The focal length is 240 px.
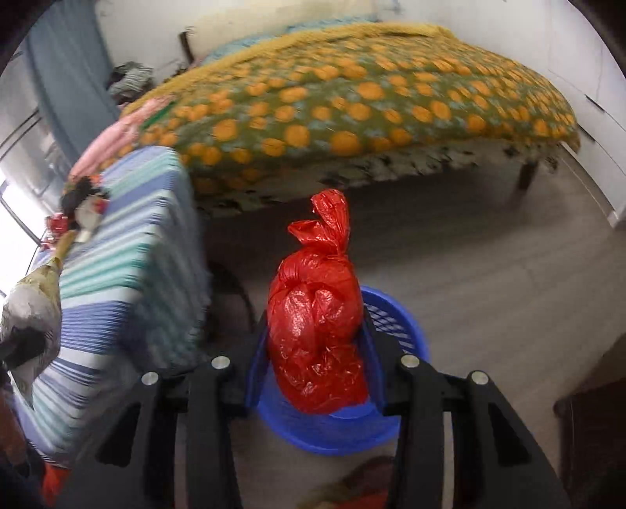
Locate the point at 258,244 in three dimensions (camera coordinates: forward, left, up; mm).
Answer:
(768, 173, 48)

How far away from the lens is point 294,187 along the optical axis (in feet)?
1.972

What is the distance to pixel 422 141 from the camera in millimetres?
399

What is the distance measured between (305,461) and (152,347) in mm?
456

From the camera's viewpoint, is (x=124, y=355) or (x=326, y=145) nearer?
(x=124, y=355)

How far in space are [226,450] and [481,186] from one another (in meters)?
1.024

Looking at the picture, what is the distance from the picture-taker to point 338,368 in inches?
3.81

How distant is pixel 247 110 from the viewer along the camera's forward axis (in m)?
0.404

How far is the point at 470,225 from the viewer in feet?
2.164

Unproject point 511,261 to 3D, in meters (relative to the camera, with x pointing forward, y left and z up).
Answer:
(0.561, -0.623, -0.007)

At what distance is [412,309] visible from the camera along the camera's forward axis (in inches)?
22.29

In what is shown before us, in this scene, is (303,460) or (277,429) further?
(303,460)

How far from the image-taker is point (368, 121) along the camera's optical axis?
38.7 cm

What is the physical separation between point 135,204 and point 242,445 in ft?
1.933

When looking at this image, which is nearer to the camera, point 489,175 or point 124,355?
point 124,355

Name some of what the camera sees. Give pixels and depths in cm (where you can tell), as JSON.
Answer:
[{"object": "snack packet", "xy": [31, 305]}, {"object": "blue plastic basket", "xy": [399, 325], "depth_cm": 34.9}, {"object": "red plastic bag", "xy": [317, 313], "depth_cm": 9.7}]

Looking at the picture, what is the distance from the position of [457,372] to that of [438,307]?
17.9 centimetres

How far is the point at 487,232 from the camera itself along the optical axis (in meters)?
0.632
